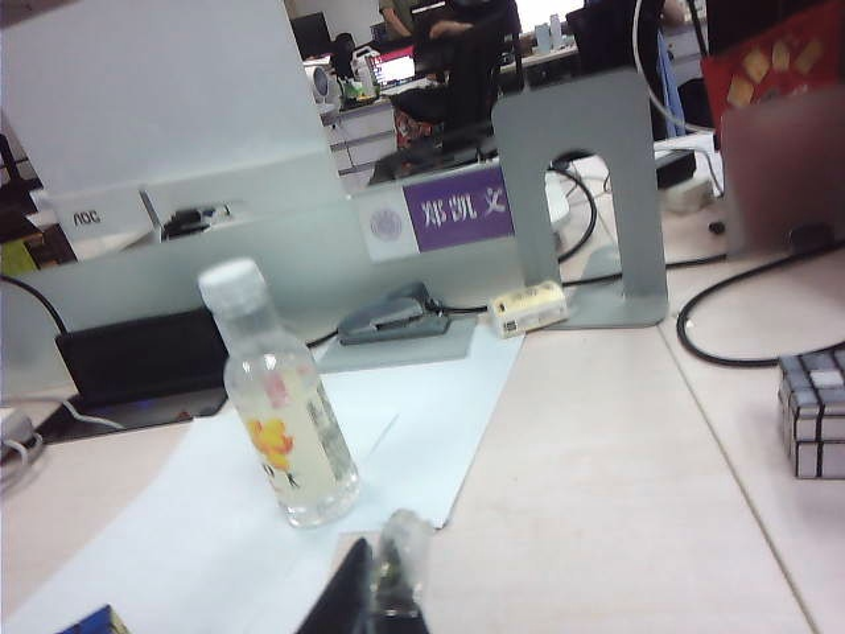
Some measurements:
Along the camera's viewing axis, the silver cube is 36.3 centimetres out.
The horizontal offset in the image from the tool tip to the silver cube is 23.7 centimetres right.
